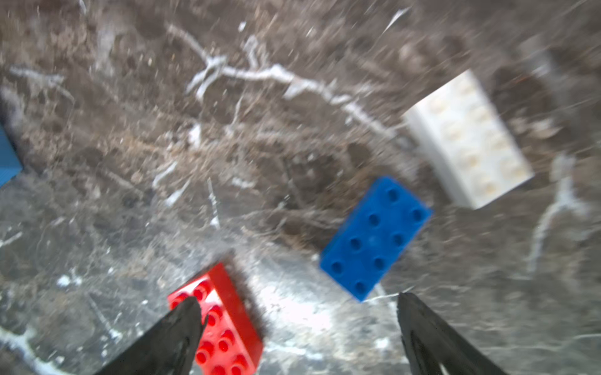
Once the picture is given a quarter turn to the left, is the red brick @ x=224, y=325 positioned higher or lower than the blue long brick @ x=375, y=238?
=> Lower
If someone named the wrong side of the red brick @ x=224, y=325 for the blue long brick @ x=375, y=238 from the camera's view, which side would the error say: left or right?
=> Left
